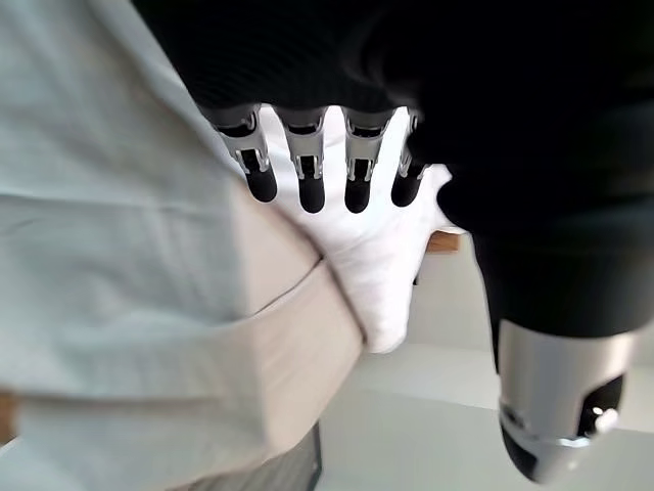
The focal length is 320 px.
Q1. Find the distance between pixel (622, 276) and the camera.
A1. 0.066 meters

Q2. Less than 0.03 meters between the lens and pixel (587, 225)? True or false?
A2. false

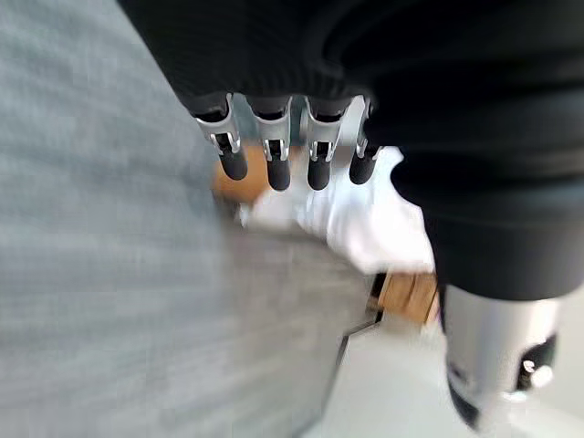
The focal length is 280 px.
Q3. Find the distance between pixel (51, 406) and the camera.
A3. 0.616 meters

Q4. Less than 0.1 meters between the lens and pixel (220, 19)? True or false?
A4. true

